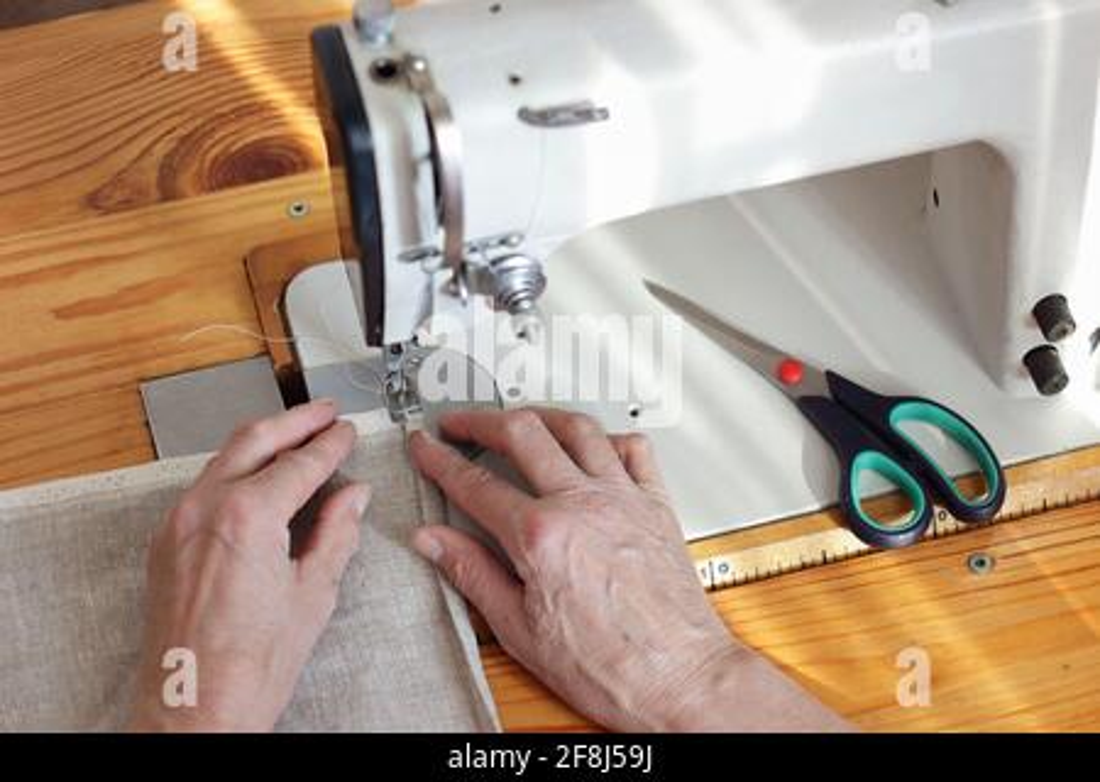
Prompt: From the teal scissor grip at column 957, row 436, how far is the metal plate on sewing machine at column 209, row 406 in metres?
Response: 0.372 meters

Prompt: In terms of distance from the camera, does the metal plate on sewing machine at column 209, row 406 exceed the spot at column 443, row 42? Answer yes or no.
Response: yes

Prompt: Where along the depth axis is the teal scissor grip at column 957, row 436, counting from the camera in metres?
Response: 1.196 meters

